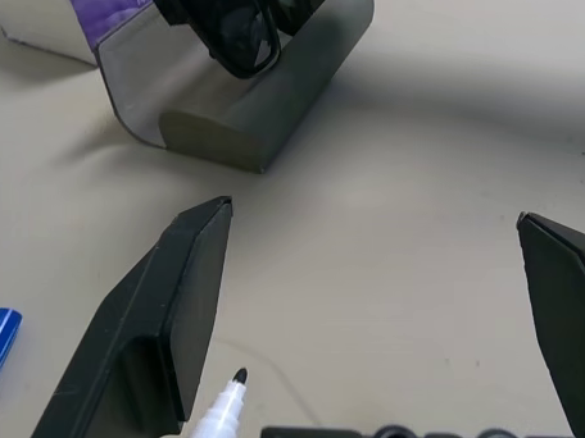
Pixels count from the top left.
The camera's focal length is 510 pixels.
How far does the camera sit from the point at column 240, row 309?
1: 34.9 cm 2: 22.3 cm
2
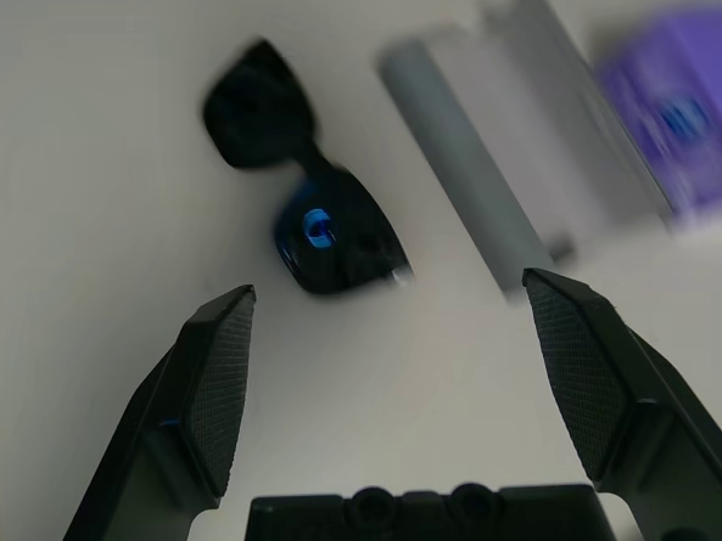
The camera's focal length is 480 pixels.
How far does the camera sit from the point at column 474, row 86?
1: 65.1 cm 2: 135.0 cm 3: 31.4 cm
3
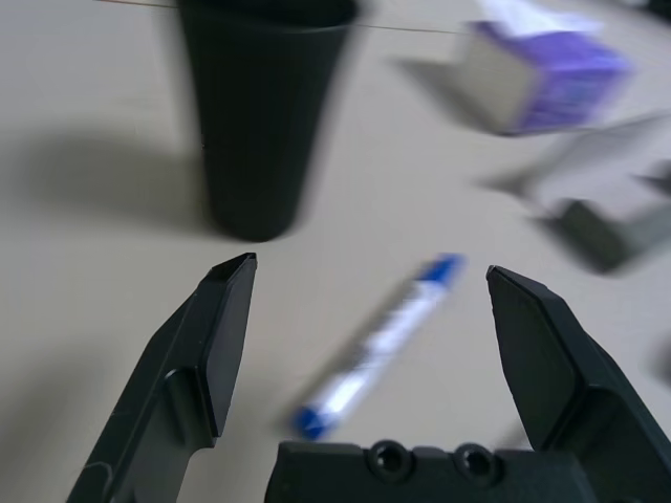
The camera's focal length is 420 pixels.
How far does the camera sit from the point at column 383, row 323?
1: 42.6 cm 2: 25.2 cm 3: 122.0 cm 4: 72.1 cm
2
